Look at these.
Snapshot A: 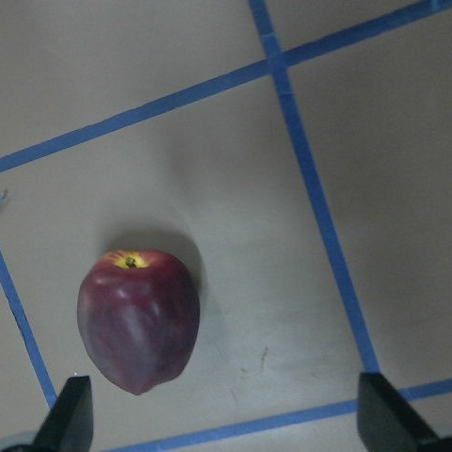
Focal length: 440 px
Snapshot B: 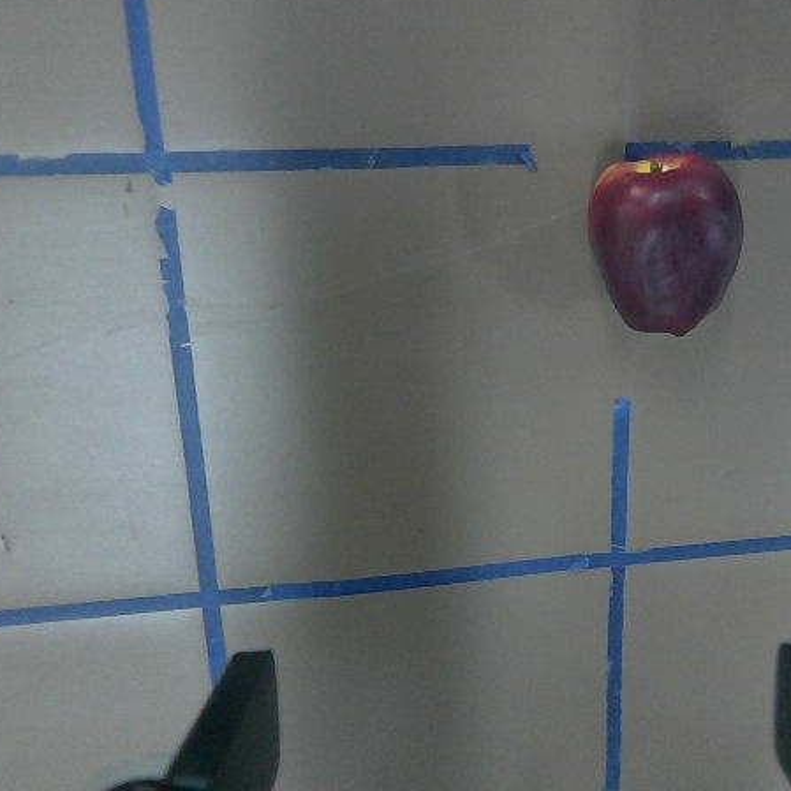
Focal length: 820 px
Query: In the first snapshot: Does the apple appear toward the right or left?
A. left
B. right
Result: A
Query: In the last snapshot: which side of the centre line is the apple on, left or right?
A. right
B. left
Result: A
